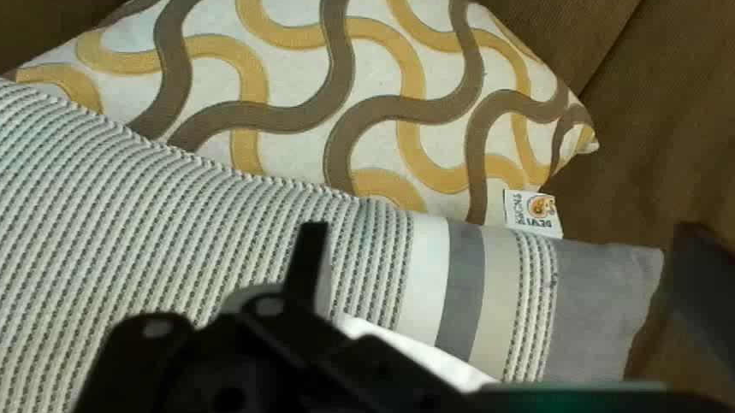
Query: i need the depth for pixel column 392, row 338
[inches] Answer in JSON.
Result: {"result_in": 14.3}
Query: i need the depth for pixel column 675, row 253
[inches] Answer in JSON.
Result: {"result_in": 6.1}
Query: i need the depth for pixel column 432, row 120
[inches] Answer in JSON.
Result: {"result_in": 21.6}
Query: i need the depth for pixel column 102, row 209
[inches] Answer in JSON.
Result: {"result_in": 14.3}
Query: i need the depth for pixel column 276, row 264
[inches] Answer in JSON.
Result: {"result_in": 14.6}
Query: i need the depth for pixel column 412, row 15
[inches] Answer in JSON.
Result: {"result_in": 22.5}
